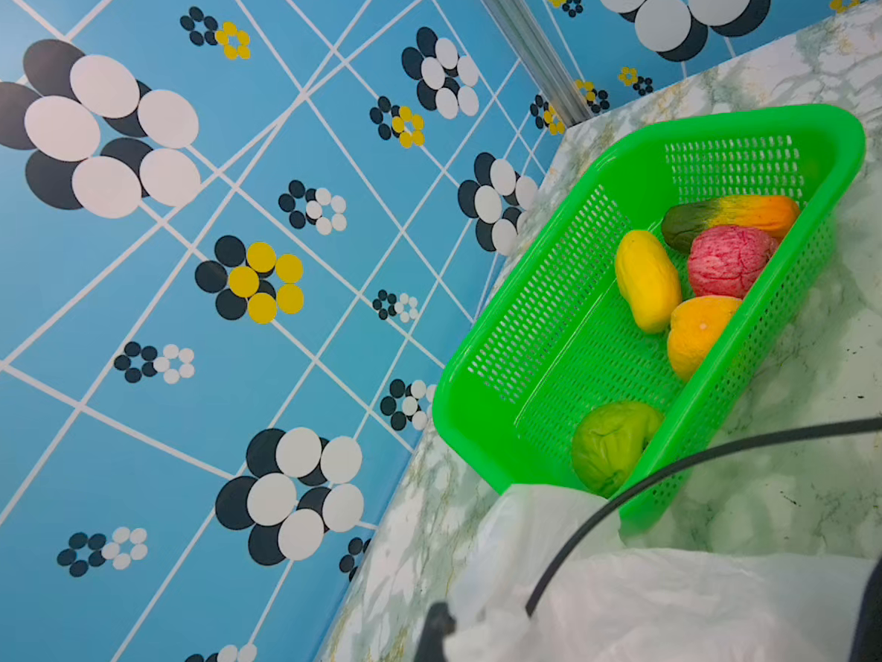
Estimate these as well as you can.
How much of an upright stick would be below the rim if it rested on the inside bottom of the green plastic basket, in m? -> 0.092
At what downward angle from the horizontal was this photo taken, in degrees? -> 29
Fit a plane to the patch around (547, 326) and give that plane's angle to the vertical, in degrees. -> 10
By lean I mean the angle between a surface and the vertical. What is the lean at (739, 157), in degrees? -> 13
